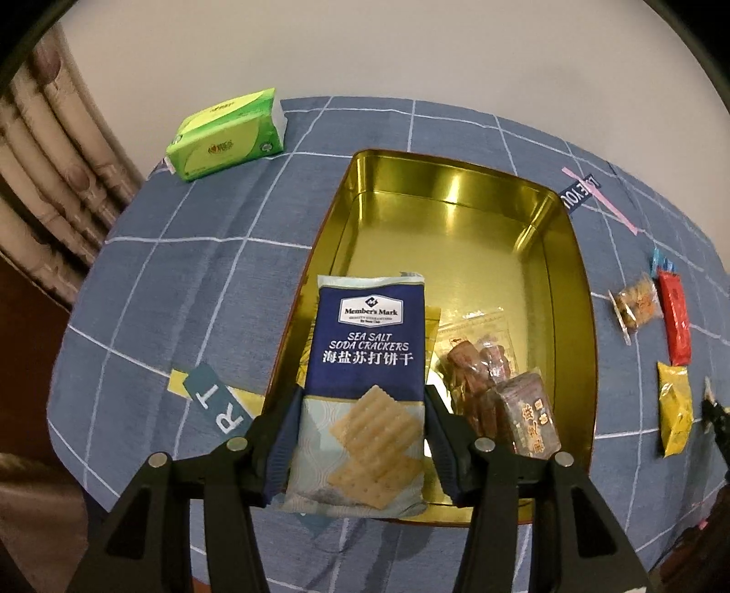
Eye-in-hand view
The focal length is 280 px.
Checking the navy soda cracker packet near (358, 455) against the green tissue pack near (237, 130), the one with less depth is the navy soda cracker packet.
